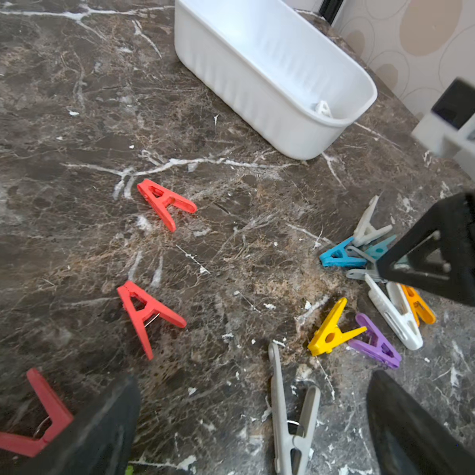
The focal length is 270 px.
Q1. Calling sorted(objects, key=lambda o: o.y) on pixel coordinates with y pointing down, which is first, the yellow clothespin at pixel (329, 337) or the grey clothespin at pixel (298, 441)?
Options: the grey clothespin | the yellow clothespin
A1. the yellow clothespin

Q2. To grab the yellow clothespin at pixel (329, 337), should the gripper head left or right in the camera's view?
Options: left | right
A2. right

Q3. Suppose the image is rotated so its left edge becomes the top edge. Would the grey clothespin at pixel (298, 441) be above or below the purple clothespin at pixel (379, 350)?
Options: above | below
A3. above

Q4. Which way, right or left in the camera's view, would the grey clothespin at pixel (298, 441) move if kicked on the side turned toward the purple clothespin at pixel (379, 350)?
Options: left | right
A4. left

Q5. Which direction, right or left, do you sweep the yellow clothespin at pixel (329, 337) to get it farther from the gripper, as the camera sees it?
Options: right | left
A5. right

